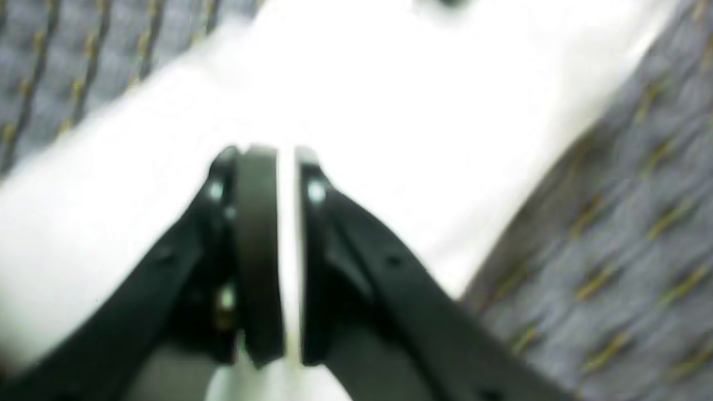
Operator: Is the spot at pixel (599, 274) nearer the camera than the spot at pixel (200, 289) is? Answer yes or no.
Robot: No
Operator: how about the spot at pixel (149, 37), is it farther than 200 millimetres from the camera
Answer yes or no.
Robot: Yes
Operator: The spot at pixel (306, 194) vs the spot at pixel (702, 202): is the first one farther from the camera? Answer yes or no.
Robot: No
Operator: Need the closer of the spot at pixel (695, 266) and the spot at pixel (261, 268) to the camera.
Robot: The spot at pixel (261, 268)
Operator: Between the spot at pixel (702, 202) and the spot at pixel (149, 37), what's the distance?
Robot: About 246 millimetres
